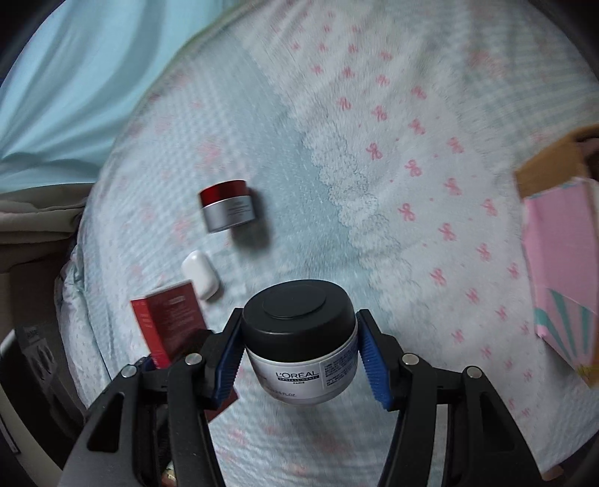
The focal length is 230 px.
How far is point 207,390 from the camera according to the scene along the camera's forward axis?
0.062 meters

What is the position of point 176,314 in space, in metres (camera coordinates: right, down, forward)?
(-0.079, 0.037, 0.129)

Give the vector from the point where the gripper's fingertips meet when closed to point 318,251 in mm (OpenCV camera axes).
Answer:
(15, -41, 79)

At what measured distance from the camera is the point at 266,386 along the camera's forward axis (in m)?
0.092

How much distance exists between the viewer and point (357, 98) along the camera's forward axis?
0.579ft

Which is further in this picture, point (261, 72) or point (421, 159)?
point (261, 72)

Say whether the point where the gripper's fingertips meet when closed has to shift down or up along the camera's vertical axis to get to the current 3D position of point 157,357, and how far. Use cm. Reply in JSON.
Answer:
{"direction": "down", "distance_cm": 3.0}

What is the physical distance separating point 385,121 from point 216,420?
1.520 ft

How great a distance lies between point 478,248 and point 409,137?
0.110m

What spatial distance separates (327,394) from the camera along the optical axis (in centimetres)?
8.6

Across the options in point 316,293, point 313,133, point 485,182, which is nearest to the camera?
point 316,293

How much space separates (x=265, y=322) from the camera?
0.089m

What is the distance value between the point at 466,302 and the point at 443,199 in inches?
3.46

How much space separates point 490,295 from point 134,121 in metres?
0.638

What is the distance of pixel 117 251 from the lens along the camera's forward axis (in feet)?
1.262

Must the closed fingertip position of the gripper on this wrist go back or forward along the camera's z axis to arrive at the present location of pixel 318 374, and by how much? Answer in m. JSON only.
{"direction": "back", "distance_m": 0.047}

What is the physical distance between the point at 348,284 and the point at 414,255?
2.47 inches

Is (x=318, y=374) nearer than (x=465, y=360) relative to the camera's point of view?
Yes

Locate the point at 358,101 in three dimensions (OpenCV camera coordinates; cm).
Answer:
(5.4, -14.5, 17.7)

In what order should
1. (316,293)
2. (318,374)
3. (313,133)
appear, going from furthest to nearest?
(313,133) → (316,293) → (318,374)

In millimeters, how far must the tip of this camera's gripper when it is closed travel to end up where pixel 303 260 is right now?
92

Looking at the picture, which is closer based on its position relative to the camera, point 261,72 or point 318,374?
point 318,374

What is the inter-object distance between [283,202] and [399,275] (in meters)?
0.127

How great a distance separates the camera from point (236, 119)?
234 mm

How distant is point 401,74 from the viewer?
154 millimetres

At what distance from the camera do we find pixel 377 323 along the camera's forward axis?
0.190m

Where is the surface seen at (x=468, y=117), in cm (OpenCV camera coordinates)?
(14.9, -12.4, 13.5)
